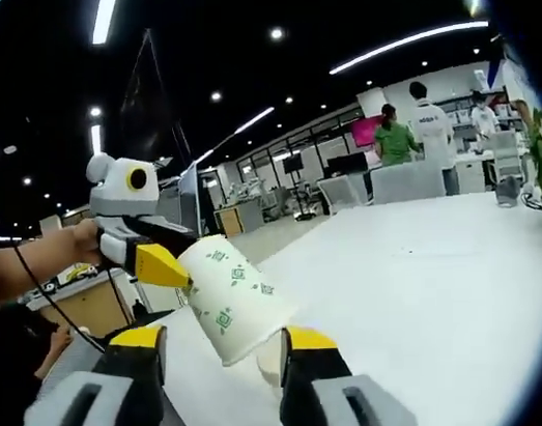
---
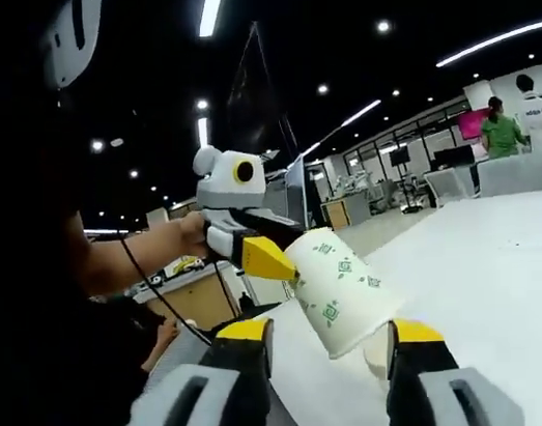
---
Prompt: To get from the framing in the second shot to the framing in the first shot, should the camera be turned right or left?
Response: right

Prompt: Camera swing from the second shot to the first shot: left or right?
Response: right

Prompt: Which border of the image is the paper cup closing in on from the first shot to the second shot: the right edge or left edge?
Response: right edge

